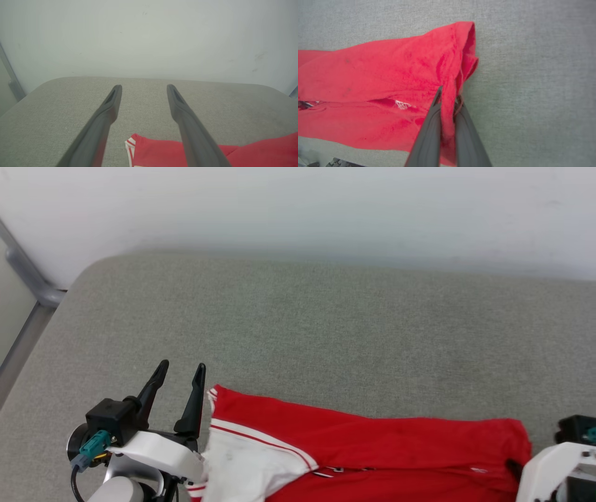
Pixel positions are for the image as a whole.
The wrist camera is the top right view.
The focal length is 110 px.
Find the distance between point (501,158) and the camera. Reply in plain English. Answer: That's 4.9 in.
what's the gap in depth from point (521,126) to point (352,20)
Reply in plain English. Answer: Something like 2.0 in.
So how far is the garment near (391,67) from point (501,158)? Reply in plain English. Answer: About 6.6 in apart.
Guess how far the garment near (391,67) is from the lens. Reply in plain English. Answer: Roughly 5.5 in from the viewpoint.
Which one is more distant from the lens: point (528,76) or point (384,150)? Reply in plain English. Answer: Farther: point (384,150)
Would point (494,47) be more than 10 in from the camera in this shot? Yes or no? Answer: no
Any idea how far point (352,20) is from point (384,150)? Reply in plain English. Answer: roughly 8.0 in
